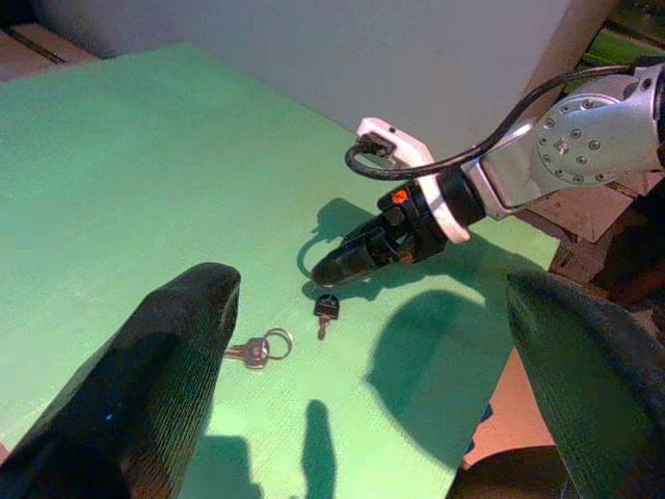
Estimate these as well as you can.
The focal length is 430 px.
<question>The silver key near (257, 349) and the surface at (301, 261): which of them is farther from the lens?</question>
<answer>surface at (301, 261)</answer>
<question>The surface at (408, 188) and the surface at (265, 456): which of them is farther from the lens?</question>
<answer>surface at (408, 188)</answer>
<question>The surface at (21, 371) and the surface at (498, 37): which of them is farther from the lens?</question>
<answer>surface at (498, 37)</answer>
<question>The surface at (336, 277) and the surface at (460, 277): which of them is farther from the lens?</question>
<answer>surface at (460, 277)</answer>
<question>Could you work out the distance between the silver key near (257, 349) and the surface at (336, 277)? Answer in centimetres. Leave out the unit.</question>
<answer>8.1</answer>
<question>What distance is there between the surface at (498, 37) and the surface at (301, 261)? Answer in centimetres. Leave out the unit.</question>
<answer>28.6</answer>
